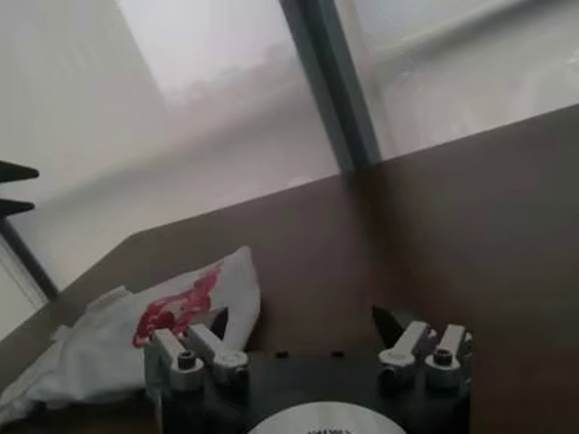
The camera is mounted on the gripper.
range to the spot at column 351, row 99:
85 cm
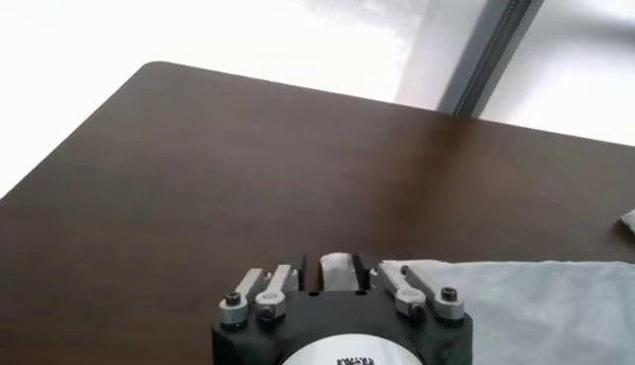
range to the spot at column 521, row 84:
68 cm
